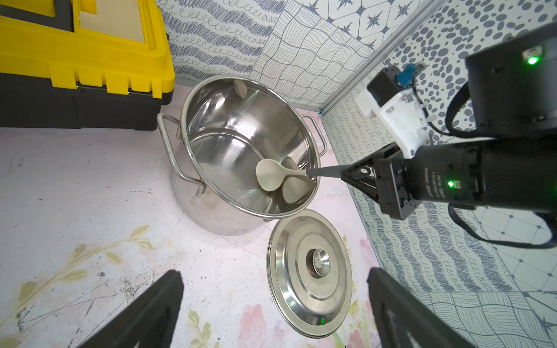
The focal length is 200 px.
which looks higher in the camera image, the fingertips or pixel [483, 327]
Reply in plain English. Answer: In the camera image, the fingertips appear higher than pixel [483, 327].
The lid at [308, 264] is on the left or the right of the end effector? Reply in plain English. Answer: I'd say right.
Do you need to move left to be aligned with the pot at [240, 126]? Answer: Yes
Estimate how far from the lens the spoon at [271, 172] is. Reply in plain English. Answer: Estimated at 0.501 meters.
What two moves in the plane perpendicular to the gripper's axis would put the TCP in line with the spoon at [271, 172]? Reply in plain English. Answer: Go 0.007 meters left and 0.144 meters down.
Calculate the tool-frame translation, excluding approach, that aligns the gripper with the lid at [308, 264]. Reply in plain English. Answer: The gripper should go 0.081 meters right and 0.311 meters down.
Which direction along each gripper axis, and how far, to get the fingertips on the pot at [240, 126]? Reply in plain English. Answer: Using the gripper's own axes, the move from the fingertips to the pot at [240, 126] is 0.085 meters left, 0.043 meters down and 0.424 meters forward.
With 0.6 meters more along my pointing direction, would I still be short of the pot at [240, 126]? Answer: No
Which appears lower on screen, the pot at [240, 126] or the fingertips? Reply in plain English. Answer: The fingertips are lower in the picture.
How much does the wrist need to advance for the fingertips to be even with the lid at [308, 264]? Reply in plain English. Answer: I'd say 0.258 meters.
